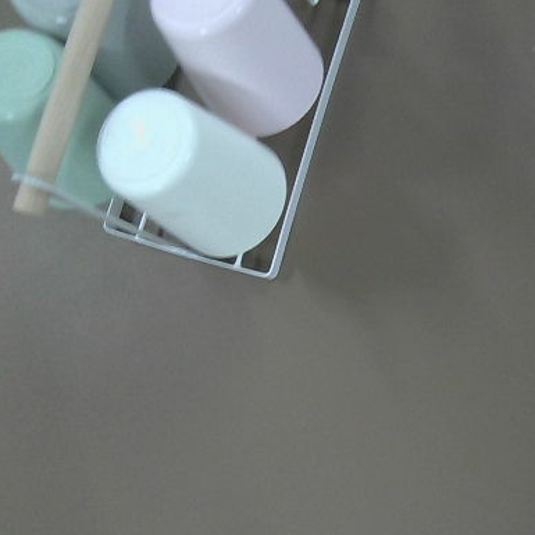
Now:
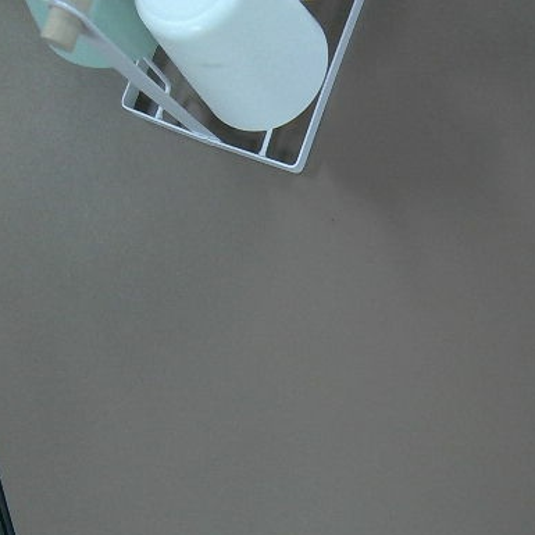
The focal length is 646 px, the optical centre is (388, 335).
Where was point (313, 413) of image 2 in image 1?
[299, 508]
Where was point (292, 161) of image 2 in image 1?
[266, 270]
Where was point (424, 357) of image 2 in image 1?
[402, 449]
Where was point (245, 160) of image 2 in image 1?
[222, 270]
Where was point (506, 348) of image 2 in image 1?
[480, 435]
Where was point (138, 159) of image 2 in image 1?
[122, 274]
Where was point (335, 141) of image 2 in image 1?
[305, 247]
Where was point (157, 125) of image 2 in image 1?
[138, 243]
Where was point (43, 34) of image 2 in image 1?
[16, 206]
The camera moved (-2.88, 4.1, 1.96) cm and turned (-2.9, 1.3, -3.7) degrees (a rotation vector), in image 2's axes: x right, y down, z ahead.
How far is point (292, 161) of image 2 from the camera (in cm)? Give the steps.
Match in image 1: (266, 270)
Lens distortion: small
Without the rotation = (266, 270) rotated by (2.9, -1.3, 3.7) degrees = (255, 228)
Shift in y = 228 - 161 = 67 px
Pixels from centre = 228 - 335 = -107 px
Depth = (focal length × move down - pixels from centre × move ahead) / shift = (646 × 4.1 - (-107) × 1.96) / 67 = (2648.6 - (-209.72)) / 67 = 2858.32 / 67 = 42.7 cm
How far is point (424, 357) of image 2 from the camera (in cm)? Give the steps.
Match in image 1: (402, 449)
Lens distortion: small
Without the rotation = (402, 449) rotated by (2.9, -1.3, 3.7) degrees = (381, 416)
Shift in y = 416 - 357 = 59 px
Pixels from centre = 416 - 335 = 81 px
Depth = (focal length × move down - pixels from centre × move ahead) / shift = (646 × 4.1 - 81 × 1.96) / 59 = (2648.6 - 158.76) / 59 = 2489.84 / 59 = 42.2 cm
